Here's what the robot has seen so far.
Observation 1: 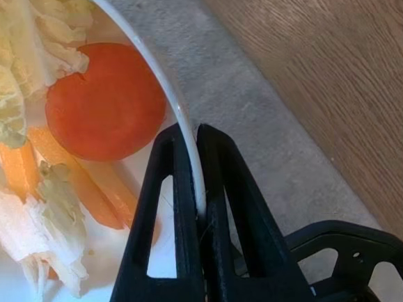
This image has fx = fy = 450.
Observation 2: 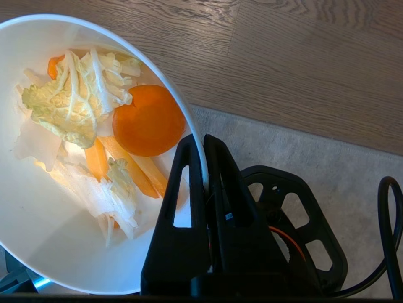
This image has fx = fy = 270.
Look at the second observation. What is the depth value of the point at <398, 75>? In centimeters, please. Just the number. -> 73.4
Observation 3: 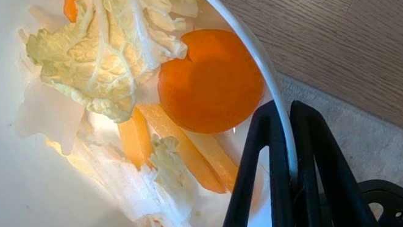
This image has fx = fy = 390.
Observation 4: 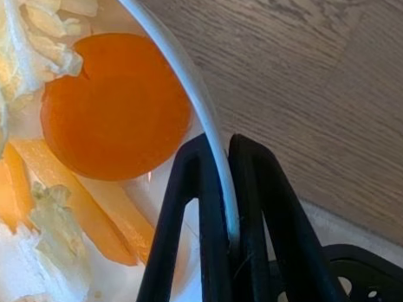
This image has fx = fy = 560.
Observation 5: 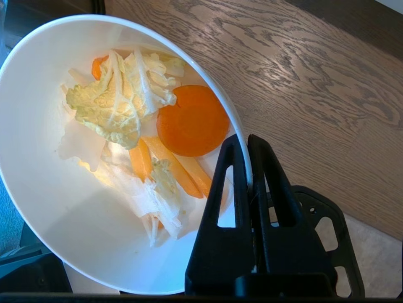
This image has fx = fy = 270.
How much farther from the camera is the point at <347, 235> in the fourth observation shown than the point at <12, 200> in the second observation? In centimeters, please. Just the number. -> 64.6
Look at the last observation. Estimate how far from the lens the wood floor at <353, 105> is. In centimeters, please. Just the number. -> 70.2
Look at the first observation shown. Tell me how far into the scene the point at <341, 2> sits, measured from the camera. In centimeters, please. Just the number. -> 72.3
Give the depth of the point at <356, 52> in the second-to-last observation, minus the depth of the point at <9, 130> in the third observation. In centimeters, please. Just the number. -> 58.2
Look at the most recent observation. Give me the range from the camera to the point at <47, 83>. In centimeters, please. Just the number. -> 13.8
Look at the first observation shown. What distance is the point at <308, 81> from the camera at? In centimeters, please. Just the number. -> 75.4
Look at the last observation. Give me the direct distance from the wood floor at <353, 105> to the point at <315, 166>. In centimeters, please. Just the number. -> 19.4
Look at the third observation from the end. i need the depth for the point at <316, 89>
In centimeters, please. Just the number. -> 73.5
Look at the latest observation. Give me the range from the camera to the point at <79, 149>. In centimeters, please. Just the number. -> 15.7
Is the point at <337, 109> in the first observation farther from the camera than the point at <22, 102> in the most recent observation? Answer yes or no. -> yes
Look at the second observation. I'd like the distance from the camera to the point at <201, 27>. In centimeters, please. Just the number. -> 68.6
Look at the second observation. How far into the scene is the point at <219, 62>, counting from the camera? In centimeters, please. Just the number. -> 71.1
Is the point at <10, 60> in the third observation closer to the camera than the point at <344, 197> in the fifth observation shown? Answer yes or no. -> yes
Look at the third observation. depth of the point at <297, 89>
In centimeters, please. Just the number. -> 73.1
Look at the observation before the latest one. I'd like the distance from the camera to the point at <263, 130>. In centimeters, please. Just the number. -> 75.6
